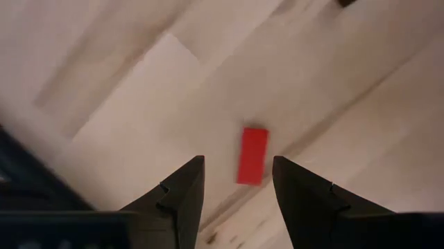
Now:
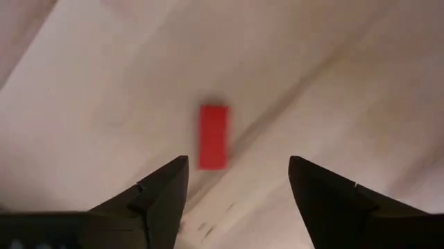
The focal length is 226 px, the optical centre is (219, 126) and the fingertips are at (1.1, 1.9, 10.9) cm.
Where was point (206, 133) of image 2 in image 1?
[247, 152]
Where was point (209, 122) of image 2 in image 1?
[249, 143]
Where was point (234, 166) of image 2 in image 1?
[268, 184]
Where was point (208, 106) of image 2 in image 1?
[251, 129]
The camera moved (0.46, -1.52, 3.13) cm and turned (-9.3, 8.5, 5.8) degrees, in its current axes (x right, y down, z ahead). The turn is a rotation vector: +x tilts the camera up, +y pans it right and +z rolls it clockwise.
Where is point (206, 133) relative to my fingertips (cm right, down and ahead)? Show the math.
Same point in image 1: (247, 152)
Lens distortion: small
Without the rotation = (247, 152) rotated by (9.3, -8.5, -5.8) degrees = (214, 114)
Disparity in y = 114 − 133 = -19 px
Pixels from centre = 114 − 126 = -12 px
Depth = (focal length × move down − pixels from centre × move ahead) / disparity = (226 × (-1.52) − (-12) × 3.13) / (-19) = (-343.52 − (-37.56)) / (-19) = -305.96 / (-19) = 16.1 cm
Right of the camera = (x − centre x) × depth / focal length = (206 − 219) × 16.1 / 226 = -0.9 cm
Down from the camera = (y − centre y) × depth / focal length = (133 − 126) × 16.1 / 226 = 0.5 cm
From the fingertips = (right, down, depth) − fingertips = (-0.9, 0.5, 16.1) − (1.1, 1.9, 10.9) = (-2.0, -1.4, 5.2) cm
Would closing now pinch that exact spot? no
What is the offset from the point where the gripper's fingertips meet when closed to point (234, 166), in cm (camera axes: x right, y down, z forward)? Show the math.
Same point in image 1: (268, 184)
Lens distortion: small
Without the rotation = (268, 184) rotated by (9.3, -8.5, -5.8) degrees = (236, 142)
Disparity in y = 142 − 166 = -24 px
Pixels from centre = 142 − 126 = 16 px
Depth = (focal length × move down − pixels from centre × move ahead) / disparity = (226 × (-1.52) − 16 × 3.13) / (-24) = (-343.52 − 50.08) / (-24) = -393.6 / (-24) = 16.4 cm
Right of the camera = (x − centre x) × depth / focal length = (234 − 219) × 16.4 / 226 = 1.1 cm
Down from the camera = (y − centre y) × depth / focal length = (166 − 126) × 16.4 / 226 = 2.9 cm
From the fingertips = (right, down, depth) − fingertips = (1.1, 2.9, 16.4) − (1.1, 1.9, 10.9) = (0.0, 1.0, 5.5) cm
Would closing now pinch that exact spot? no
